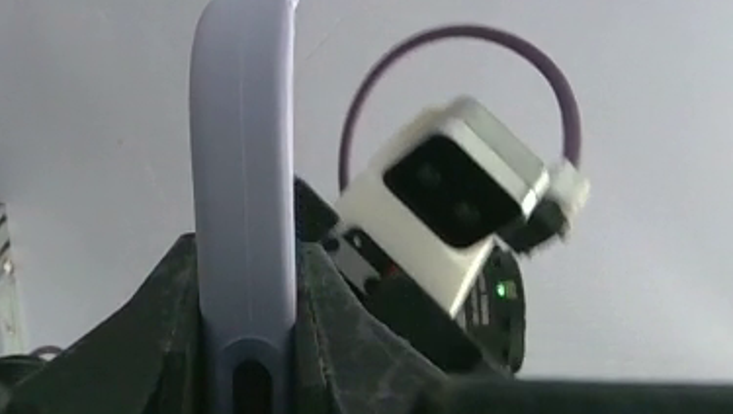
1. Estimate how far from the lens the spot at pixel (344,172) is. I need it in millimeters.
853 millimetres
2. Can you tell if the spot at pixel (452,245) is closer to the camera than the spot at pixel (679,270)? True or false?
true
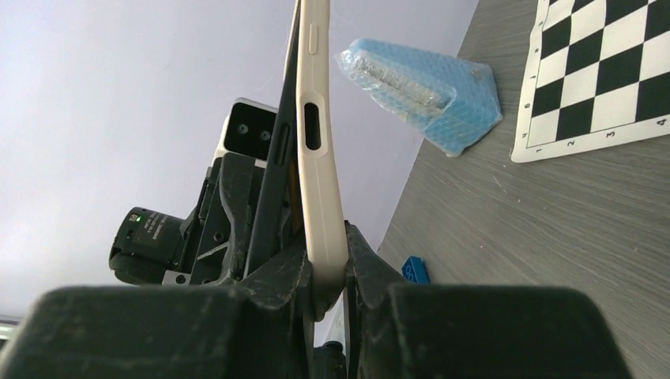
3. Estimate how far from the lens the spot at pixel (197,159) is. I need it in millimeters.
668 millimetres
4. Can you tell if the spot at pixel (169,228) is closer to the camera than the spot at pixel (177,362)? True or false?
false
